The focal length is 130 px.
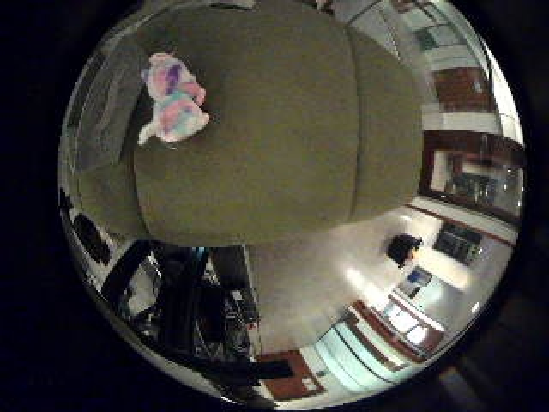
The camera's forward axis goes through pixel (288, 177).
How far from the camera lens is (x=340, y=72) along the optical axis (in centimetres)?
26.8

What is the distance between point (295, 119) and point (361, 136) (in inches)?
7.57

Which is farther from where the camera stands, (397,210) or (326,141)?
(397,210)

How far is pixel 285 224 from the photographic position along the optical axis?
28.4 centimetres

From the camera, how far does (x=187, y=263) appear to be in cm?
23.4

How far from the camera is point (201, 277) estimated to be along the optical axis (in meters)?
0.223

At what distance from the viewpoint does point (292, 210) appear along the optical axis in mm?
282

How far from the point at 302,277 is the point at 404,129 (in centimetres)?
129.2

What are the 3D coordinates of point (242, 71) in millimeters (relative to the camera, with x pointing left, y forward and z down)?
(95, 196, -203)

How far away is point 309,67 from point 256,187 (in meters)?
0.294

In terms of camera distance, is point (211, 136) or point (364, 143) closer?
point (211, 136)

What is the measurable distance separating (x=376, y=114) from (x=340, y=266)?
55.11 inches

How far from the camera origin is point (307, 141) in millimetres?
266

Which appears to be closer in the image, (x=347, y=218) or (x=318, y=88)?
(x=318, y=88)

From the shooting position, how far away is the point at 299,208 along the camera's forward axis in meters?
0.287

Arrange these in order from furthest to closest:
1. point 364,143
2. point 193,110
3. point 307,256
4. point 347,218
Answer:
point 307,256 > point 347,218 > point 364,143 > point 193,110

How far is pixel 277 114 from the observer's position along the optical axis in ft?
0.773

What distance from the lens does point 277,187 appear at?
0.852 ft

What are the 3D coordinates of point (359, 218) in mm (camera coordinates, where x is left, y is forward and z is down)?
(-221, 379, 140)

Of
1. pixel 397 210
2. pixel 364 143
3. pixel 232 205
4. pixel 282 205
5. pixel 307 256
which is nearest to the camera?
pixel 232 205

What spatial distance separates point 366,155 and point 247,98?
0.330m

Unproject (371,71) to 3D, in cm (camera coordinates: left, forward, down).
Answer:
(-26.6, 30.5, -34.9)

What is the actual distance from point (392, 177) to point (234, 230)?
1.732 ft
